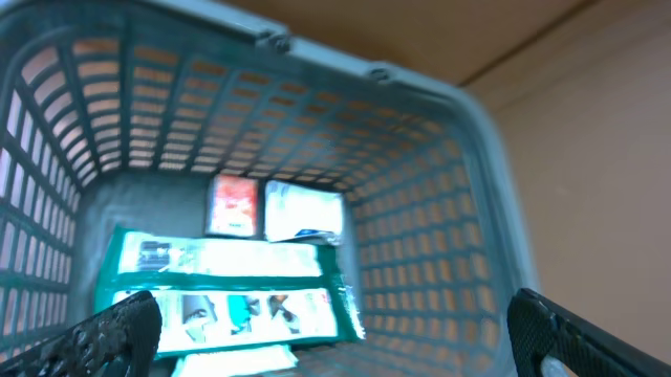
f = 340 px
Compute the depth of the red-and-white pack at 233,204 in camera coordinates. Use inches. Roughly is fine. Just the number. 17
How far back from the lens is the teal basket at 460,219? Use inches. Roughly is fine. Just the number. 15
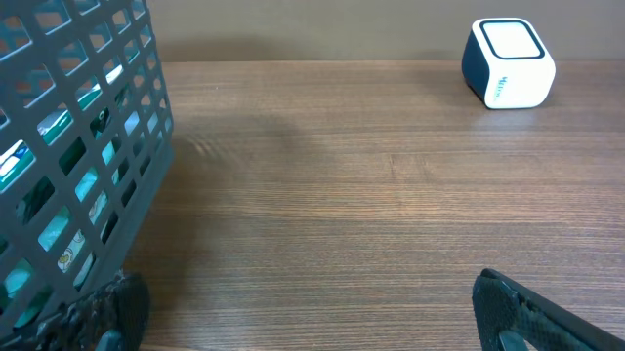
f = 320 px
Compute the depth of the scanner at 508,63 in camera coordinates. Use inches. Roughly is fine. Just the number. 16
How far back from the lens is the spot at 312,137? Use inches. Roughly is fine. Just the number. 16
